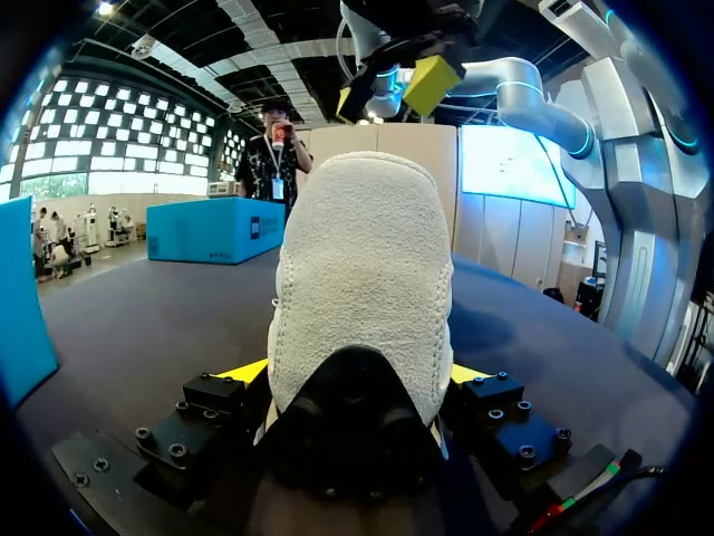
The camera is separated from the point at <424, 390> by 0.07 meters.
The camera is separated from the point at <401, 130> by 2.01 meters.
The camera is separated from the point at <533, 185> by 1.38 meters.
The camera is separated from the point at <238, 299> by 0.27 meters.
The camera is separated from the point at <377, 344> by 0.07 meters.
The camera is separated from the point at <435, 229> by 0.09 meters.
